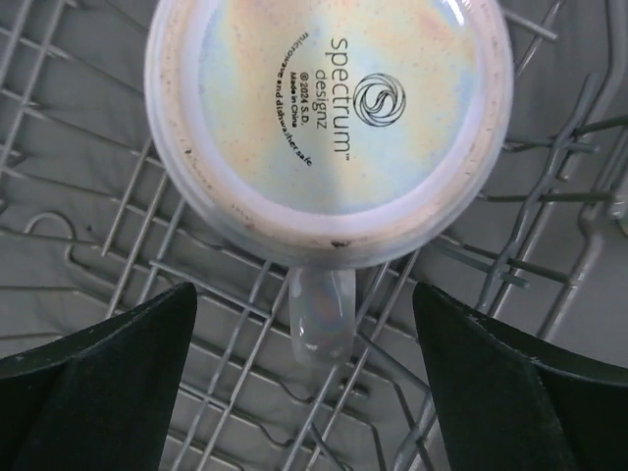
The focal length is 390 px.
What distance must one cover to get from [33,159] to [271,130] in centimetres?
19.6

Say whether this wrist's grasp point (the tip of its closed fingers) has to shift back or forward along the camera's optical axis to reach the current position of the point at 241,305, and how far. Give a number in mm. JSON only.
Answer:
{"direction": "forward", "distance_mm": 65}

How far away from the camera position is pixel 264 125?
8.7 cm

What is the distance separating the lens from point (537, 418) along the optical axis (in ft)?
0.226

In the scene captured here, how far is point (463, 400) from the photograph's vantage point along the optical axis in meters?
0.101

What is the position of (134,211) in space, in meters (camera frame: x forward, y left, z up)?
(0.214, 0.100, 0.015)

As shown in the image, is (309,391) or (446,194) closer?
(446,194)

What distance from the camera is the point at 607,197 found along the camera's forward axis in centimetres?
12.1

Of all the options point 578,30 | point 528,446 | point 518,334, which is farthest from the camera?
point 578,30

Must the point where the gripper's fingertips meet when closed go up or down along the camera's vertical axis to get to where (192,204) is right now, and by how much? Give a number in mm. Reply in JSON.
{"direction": "up", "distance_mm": 28}

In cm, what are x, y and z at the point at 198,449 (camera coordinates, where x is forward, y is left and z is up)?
(22.7, 6.9, -12.6)

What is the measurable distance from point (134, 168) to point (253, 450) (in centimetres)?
17.8

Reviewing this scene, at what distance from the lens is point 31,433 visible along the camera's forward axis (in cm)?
6.1

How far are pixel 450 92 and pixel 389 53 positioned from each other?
16 mm

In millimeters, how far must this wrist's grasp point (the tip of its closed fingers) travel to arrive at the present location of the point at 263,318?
78

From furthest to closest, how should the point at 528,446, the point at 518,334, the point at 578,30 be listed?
the point at 578,30 → the point at 518,334 → the point at 528,446

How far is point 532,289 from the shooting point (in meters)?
0.215

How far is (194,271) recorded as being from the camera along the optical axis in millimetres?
217

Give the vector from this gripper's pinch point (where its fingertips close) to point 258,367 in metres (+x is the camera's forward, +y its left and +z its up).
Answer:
(0.073, 0.028, -0.054)

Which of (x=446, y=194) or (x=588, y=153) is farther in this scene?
(x=588, y=153)

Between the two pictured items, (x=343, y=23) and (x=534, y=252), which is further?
(x=534, y=252)

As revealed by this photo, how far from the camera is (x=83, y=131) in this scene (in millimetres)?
194

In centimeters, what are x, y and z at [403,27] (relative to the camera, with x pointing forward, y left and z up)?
(8.5, -2.0, 4.7)

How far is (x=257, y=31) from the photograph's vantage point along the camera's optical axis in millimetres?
85

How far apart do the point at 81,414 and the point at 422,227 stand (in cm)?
8.1

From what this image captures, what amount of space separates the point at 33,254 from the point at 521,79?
0.951ft

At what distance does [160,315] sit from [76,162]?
150 mm
